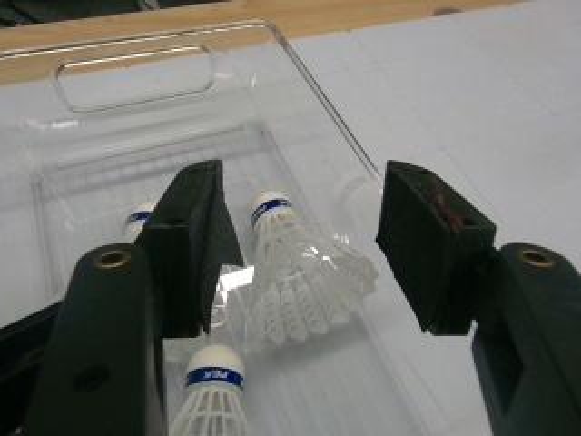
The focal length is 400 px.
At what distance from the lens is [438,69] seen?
35.0cm

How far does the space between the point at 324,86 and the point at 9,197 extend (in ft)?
0.763

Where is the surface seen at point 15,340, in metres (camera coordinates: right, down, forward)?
(-0.047, 0.021, 0.066)

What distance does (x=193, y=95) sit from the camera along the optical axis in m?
0.294

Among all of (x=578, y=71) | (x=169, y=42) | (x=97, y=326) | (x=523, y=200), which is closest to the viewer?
(x=97, y=326)

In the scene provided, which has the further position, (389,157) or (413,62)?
(413,62)

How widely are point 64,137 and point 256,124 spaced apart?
0.129 m

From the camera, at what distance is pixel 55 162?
0.801 feet

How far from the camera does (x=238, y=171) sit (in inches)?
10.23

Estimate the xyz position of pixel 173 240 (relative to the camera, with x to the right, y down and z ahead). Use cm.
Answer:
(-2.3, 0.5, 7.8)

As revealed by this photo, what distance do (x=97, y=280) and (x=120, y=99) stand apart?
0.250 m

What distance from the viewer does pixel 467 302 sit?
0.085 m

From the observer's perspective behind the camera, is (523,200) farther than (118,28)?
No

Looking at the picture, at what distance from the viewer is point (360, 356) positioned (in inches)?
8.13

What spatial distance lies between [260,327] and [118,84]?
0.689 feet

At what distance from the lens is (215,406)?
154 millimetres

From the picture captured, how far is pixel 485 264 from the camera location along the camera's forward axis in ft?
0.269

